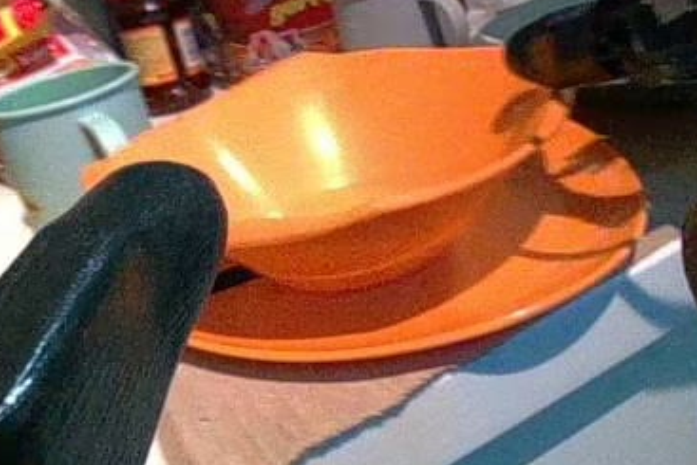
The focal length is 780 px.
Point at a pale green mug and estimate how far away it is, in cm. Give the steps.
Position in the image: (59, 124)
Opposite edges: (6, 165), (144, 112)
Size in the image = sqrt((144 - 6)^2 + (165 - 112)^2) = 148 px
Actual size: about 7.3 cm
Distance = focal length * actual size / size in the image = 780 * 7.3 / 148 = 38.5 cm
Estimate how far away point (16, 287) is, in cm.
6.7
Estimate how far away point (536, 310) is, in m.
0.25
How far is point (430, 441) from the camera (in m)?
0.25
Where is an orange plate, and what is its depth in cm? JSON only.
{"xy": [561, 228], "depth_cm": 29.4}
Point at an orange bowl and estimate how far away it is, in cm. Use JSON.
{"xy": [354, 162], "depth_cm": 36.7}
